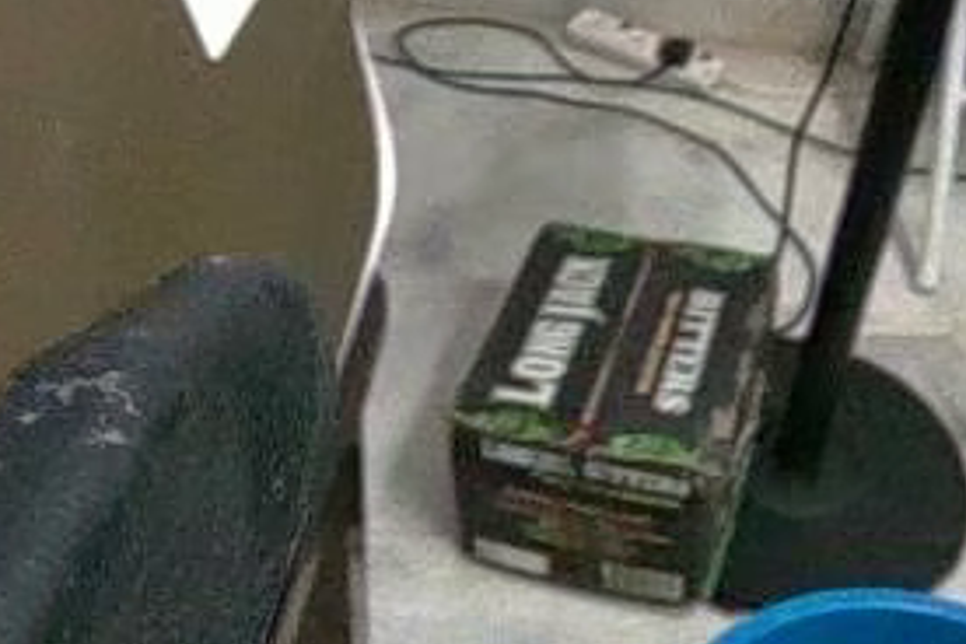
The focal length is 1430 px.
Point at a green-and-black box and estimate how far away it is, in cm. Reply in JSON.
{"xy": [603, 411], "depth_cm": 95.3}
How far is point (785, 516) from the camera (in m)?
1.073
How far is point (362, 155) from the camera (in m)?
0.460
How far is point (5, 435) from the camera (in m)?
0.070
